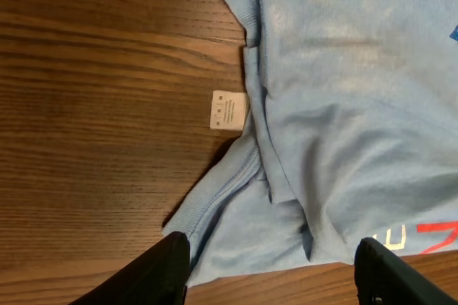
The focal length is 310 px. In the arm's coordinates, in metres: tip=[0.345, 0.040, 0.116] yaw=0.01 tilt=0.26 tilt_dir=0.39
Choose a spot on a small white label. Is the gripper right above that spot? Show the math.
Small white label: at (230, 102)
Going straight down, the gripper lands at: (229, 125)
Gap right in the image ≈ 0.001 m
Gap up in the image ≈ 0.017 m
Image right, in the arm's axes = (cos(yaw), sin(yaw)) = (cos(0.01), sin(0.01)) = (1.000, 0.010)
Image up, in the arm's axes = (-sin(yaw), cos(yaw)) = (-0.010, 1.000)
Move = gap right × image right + gap up × image up = 0.001 × (1.000, 0.010) + 0.017 × (-0.010, 1.000) = (0.001, 0.017) m
New position = tip + move = (0.345, 0.040) + (0.001, 0.017) = (0.346, 0.057) m
Distance to move = √(0.001² + 0.017²) = 0.017 m
Lined up (within 0.02 m)? 0.017 < 0.02, so yes
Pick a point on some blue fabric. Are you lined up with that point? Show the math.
Blue fabric: at (410, 75)
Going straight down, the gripper lands at: (229, 125)
Gap right in the image ≈ 0.134 m
Gap up in the image ≈ 0.030 m
Image right, in the arm's axes = (cos(yaw), sin(yaw)) = (cos(0.01), sin(0.01)) = (1.000, 0.010)
Image up, in the arm's axes = (-sin(yaw), cos(yaw)) = (-0.010, 1.000)
Move = gap right × image right + gap up × image up = 0.134 × (1.000, 0.010) + 0.030 × (-0.010, 1.000) = (0.134, 0.031) m
New position = tip + move = (0.345, 0.040) + (0.134, 0.031) = (0.479, 0.071) m
Distance to move = √(0.134² + 0.031²) = 0.138 m
Lined up (within 0.02 m)? 0.138 ≥ 0.02, so no
